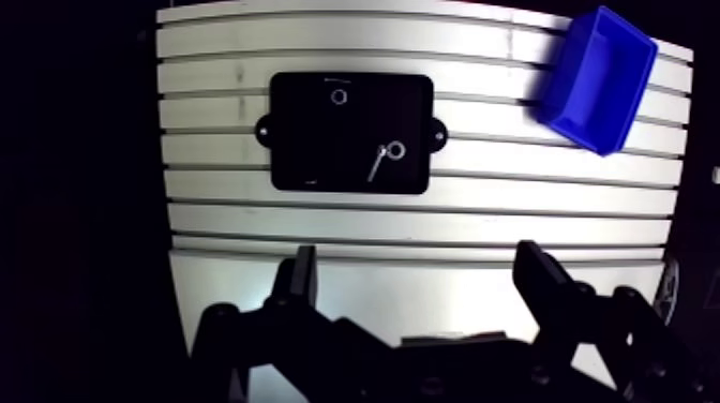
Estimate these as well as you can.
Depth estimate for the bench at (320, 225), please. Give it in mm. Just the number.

555

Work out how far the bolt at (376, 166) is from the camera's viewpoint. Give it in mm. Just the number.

514

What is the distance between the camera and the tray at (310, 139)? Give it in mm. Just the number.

508

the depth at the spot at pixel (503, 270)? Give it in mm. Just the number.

539

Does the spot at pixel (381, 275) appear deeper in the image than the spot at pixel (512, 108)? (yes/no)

Yes

